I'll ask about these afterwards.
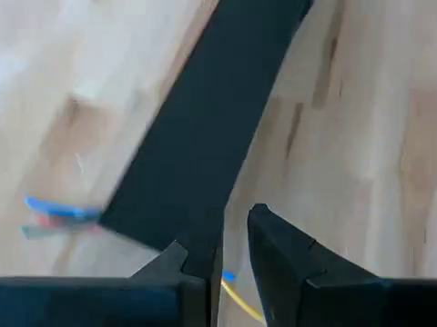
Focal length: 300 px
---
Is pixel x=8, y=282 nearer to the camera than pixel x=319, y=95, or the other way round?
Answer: pixel x=8, y=282
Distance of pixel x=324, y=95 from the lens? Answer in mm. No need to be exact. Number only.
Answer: 235
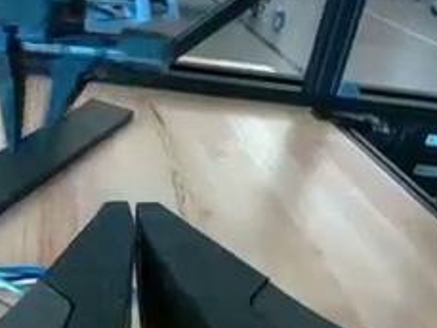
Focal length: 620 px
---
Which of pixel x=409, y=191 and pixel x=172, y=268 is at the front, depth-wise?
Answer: pixel x=172, y=268
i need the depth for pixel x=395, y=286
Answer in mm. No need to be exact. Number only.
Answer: 489
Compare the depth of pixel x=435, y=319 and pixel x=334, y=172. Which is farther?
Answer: pixel x=334, y=172
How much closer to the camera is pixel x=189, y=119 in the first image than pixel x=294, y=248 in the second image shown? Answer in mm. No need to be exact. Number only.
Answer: 296
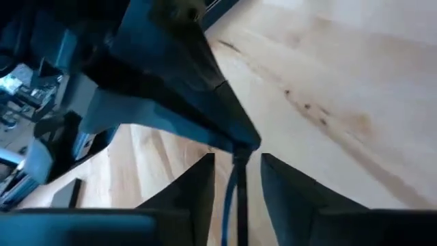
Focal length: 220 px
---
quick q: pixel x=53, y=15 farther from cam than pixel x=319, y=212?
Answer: Yes
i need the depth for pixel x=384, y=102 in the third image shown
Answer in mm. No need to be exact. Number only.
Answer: 152
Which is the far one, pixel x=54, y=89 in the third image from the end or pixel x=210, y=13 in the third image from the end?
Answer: pixel x=210, y=13 in the third image from the end
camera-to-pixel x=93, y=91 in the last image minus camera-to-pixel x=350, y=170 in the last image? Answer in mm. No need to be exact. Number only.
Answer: -37
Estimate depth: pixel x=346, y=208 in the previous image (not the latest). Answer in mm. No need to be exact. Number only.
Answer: 587
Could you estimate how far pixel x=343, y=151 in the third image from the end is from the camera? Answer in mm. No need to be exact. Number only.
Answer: 219
